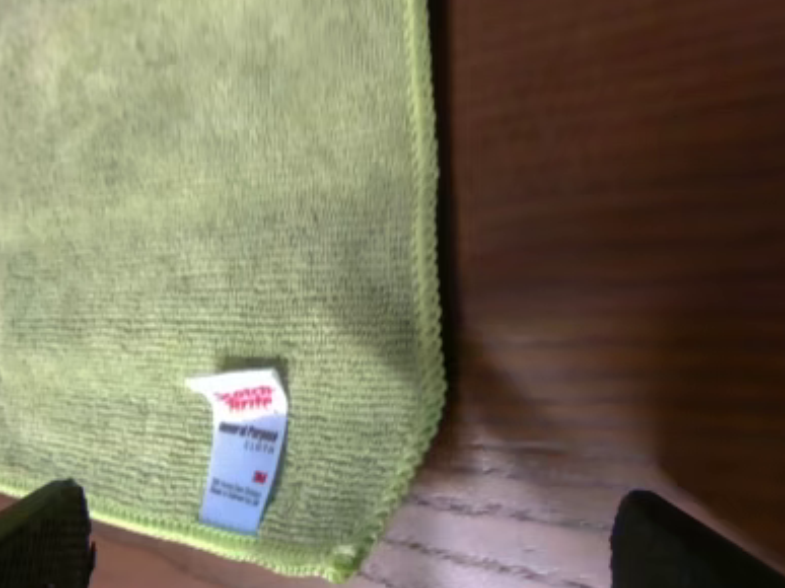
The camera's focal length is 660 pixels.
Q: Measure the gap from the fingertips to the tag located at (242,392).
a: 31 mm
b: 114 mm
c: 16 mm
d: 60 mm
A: d
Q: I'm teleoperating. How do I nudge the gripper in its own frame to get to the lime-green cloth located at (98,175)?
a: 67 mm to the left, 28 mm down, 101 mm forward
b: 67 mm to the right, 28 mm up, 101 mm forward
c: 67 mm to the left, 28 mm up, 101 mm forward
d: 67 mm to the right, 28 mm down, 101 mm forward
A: c
